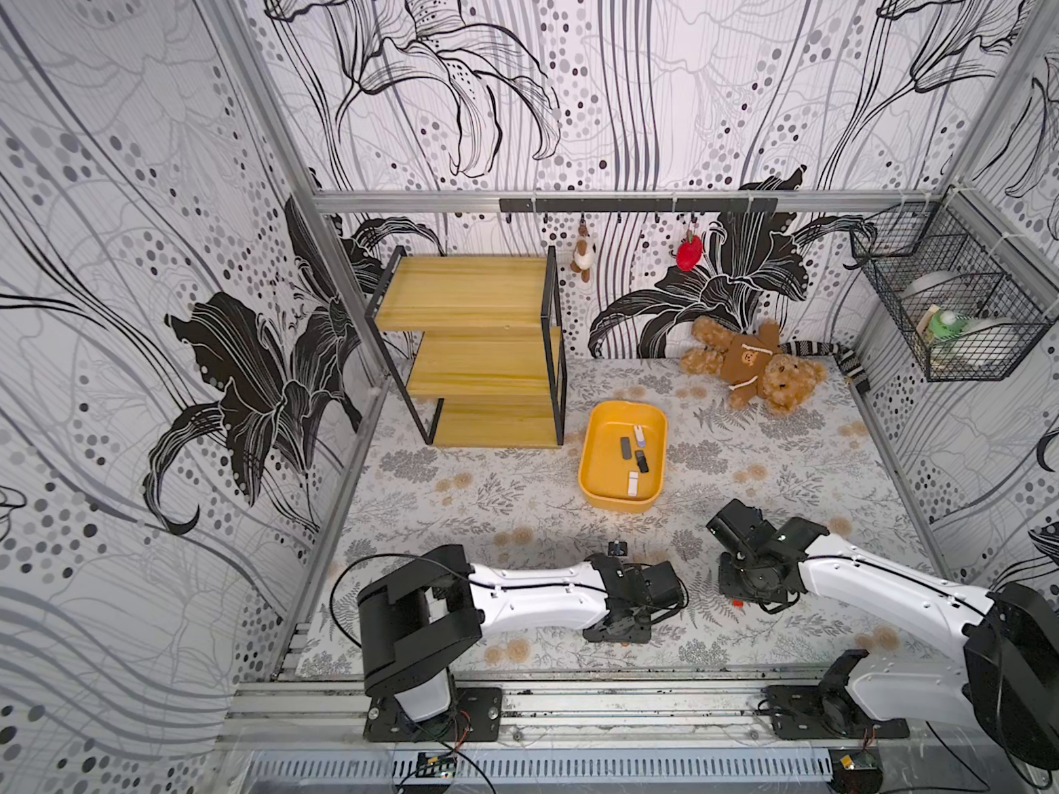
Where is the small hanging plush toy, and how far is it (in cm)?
(583, 254), 95.7 cm
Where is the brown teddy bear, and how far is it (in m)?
(753, 365), 1.117 m
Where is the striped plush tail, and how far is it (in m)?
(849, 362), 1.231 m
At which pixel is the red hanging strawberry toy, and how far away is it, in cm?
(688, 253), 96.1 cm
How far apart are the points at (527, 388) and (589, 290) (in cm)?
32.2
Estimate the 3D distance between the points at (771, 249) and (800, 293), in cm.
14.9
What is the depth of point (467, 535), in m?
0.949
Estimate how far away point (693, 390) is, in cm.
118.6
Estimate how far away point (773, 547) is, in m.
0.614
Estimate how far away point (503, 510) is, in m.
0.980
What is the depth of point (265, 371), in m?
0.835
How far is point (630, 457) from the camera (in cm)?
105.1
